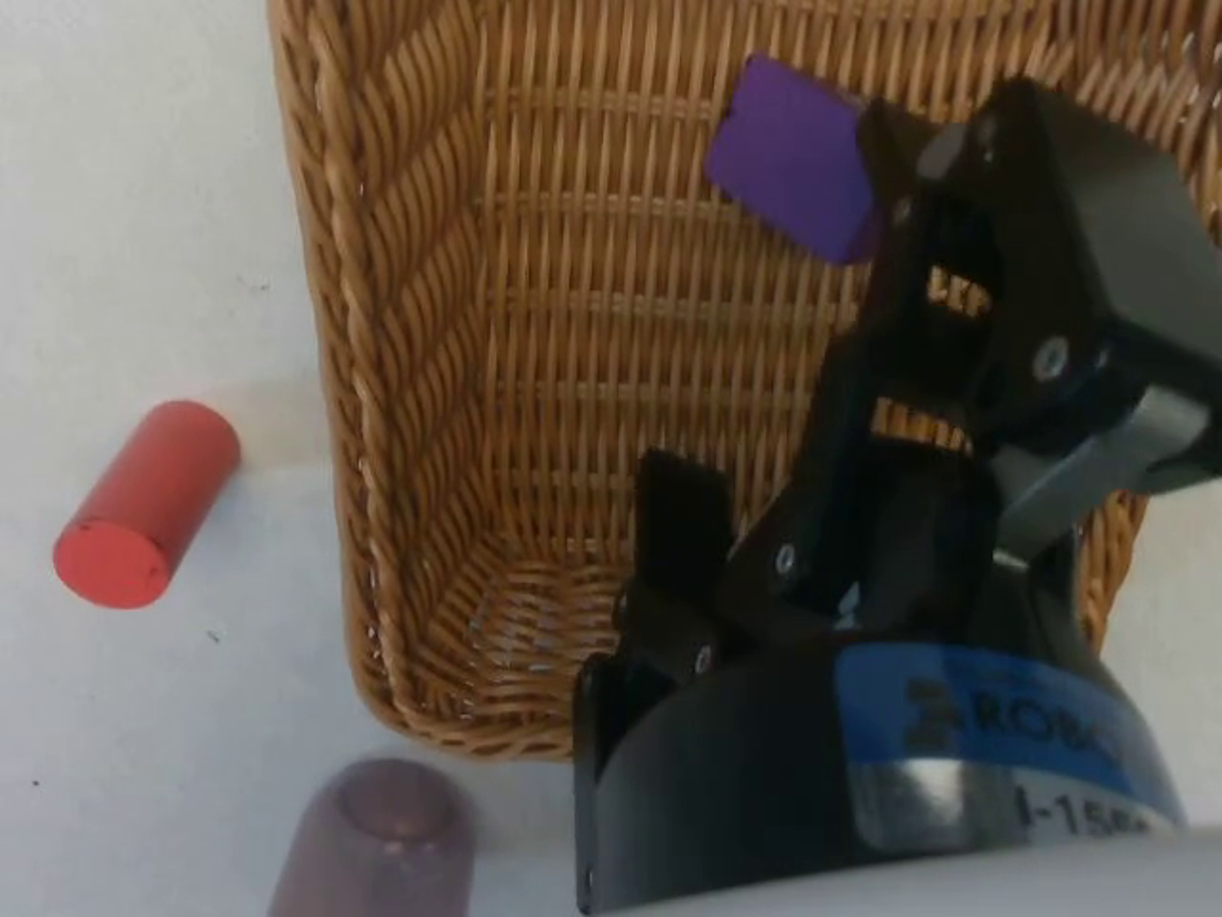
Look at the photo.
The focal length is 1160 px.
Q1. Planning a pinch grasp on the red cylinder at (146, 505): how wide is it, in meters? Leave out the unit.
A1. 0.028

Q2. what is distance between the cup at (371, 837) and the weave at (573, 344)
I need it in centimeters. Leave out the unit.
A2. 19.7

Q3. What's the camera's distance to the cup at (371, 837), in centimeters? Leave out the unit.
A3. 39.9

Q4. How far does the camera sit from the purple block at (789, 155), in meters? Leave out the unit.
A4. 0.254

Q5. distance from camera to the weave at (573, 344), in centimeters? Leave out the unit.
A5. 30.7

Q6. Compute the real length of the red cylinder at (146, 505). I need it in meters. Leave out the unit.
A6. 0.066

